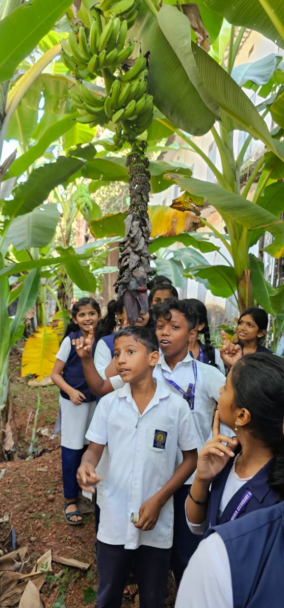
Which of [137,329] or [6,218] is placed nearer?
[137,329]

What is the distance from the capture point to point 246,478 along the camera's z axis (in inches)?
44.8

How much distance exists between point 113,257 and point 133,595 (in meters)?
10.1

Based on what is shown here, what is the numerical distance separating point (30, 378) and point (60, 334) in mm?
2012

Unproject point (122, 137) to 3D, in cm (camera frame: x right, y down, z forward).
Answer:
(-10, -88, 233)

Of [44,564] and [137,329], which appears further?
[44,564]

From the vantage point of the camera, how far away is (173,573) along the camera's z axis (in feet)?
7.13

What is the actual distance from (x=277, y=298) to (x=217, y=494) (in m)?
2.48

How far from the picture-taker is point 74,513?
9.34 ft

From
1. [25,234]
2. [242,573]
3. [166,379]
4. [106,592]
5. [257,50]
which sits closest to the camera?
[242,573]

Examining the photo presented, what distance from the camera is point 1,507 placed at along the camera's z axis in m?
2.97

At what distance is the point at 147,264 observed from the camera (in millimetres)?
2096

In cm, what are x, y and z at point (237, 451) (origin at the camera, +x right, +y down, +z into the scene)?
(27, 41, 123)

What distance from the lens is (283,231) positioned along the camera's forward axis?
2389 mm

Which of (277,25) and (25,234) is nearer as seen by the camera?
(277,25)

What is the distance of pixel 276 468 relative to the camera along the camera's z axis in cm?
108

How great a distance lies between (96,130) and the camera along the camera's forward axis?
4.41 m

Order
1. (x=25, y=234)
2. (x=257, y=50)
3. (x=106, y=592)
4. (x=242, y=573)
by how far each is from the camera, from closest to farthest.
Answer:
(x=242, y=573) → (x=106, y=592) → (x=25, y=234) → (x=257, y=50)

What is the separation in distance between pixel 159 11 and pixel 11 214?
62.2 inches

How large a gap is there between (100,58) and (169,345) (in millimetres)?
1396

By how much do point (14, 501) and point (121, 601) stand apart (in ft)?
5.33

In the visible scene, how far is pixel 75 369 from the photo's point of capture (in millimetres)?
2917

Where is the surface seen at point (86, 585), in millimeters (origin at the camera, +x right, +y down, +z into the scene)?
(-282, 1444, 2267)
